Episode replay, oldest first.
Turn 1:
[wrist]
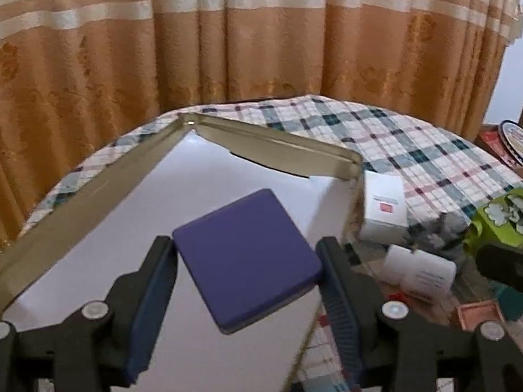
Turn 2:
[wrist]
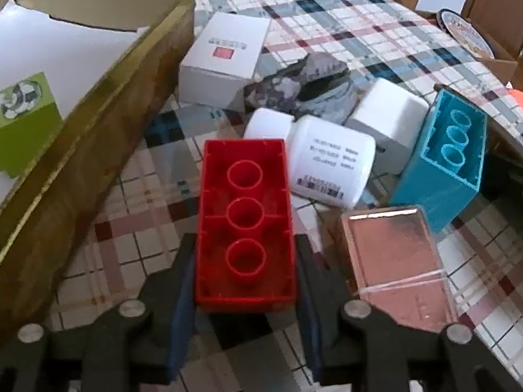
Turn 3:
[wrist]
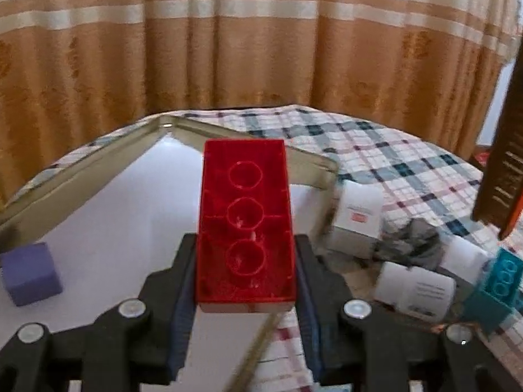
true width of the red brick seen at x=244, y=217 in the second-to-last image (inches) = 1.2
